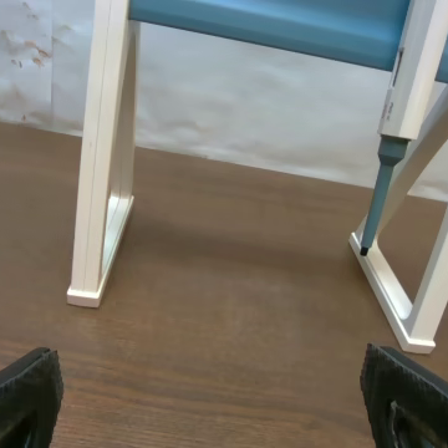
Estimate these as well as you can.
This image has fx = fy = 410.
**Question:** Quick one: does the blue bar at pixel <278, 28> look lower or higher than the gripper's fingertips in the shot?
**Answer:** higher

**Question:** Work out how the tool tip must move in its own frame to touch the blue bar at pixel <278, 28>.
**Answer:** right: 4 centimeters, up: 6 centimeters and forward: 24 centimeters

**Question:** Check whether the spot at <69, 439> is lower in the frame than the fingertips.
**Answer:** yes

